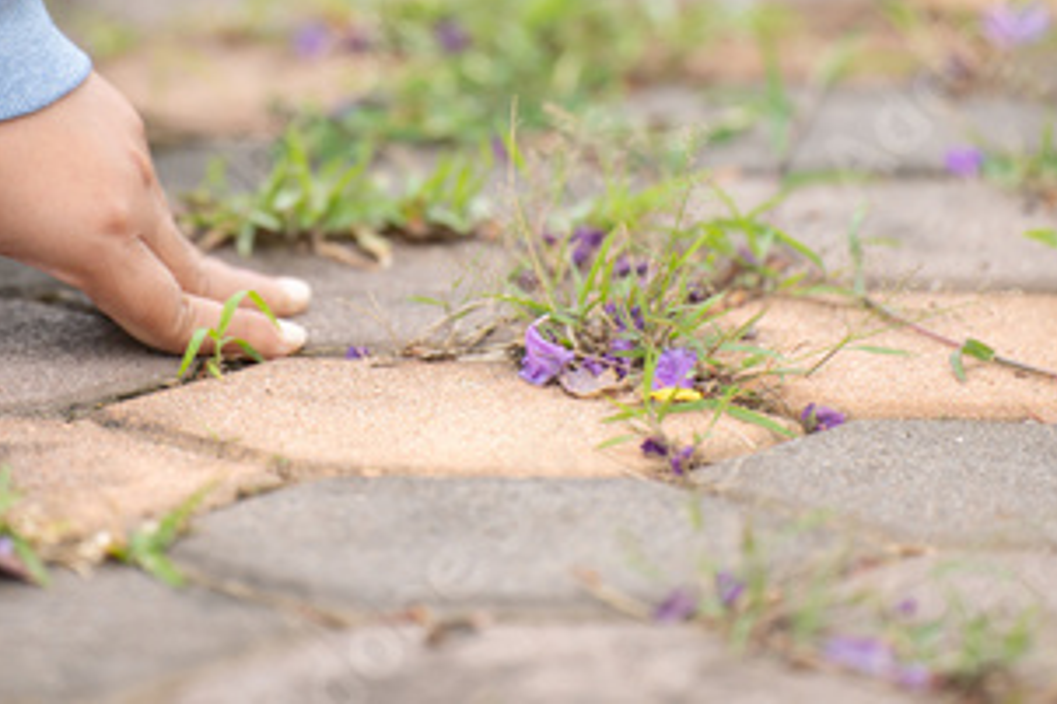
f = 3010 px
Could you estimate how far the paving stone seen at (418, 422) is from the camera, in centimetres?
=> 79.6
